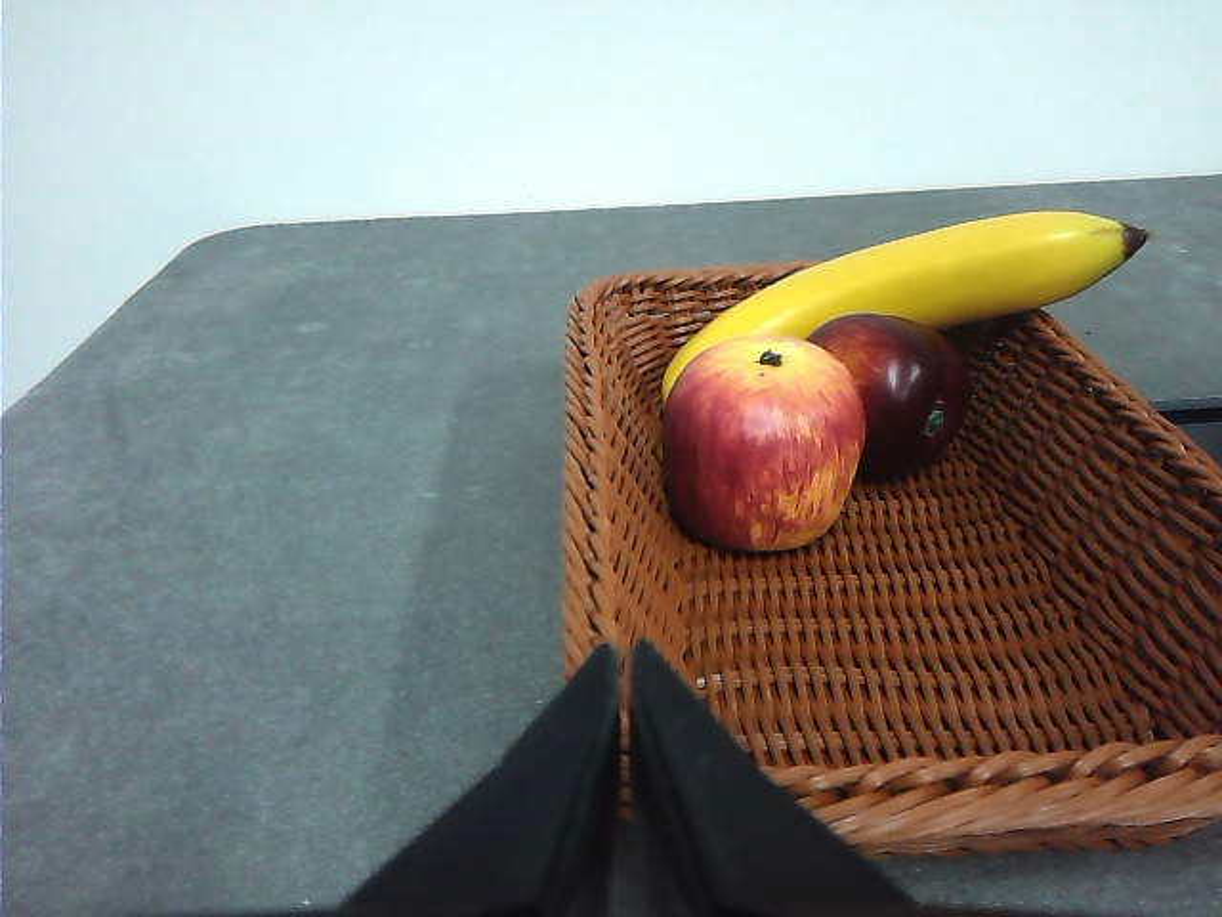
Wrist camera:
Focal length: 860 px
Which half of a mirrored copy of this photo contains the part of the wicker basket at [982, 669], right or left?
left

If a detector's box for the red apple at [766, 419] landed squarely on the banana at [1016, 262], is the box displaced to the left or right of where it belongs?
right

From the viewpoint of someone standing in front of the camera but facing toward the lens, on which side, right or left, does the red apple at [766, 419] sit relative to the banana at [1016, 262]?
right

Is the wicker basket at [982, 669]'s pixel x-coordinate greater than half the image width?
yes

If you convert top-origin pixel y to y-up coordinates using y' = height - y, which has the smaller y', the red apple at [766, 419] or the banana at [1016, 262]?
the red apple

